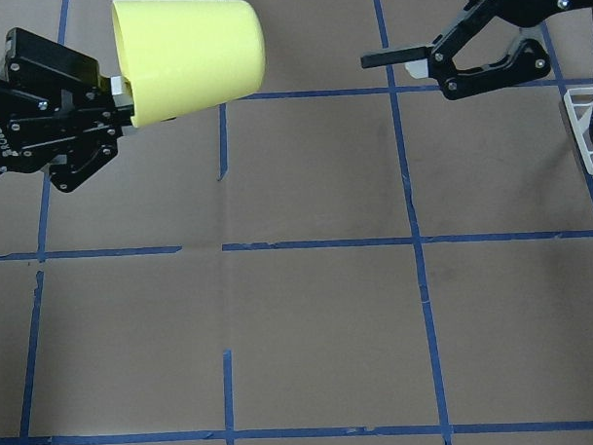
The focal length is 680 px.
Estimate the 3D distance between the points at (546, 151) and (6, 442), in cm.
78.7
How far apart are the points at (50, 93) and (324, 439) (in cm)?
51.8
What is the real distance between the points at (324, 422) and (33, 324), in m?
0.376
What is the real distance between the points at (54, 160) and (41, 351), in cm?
41.5
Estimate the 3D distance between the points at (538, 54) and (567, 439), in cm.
54.1
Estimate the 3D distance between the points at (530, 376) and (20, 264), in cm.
64.4
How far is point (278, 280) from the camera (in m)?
0.862
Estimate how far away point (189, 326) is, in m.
0.840
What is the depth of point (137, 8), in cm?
39.1
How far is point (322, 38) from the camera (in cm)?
101.8
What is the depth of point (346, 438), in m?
0.773
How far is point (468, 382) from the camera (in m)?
0.796
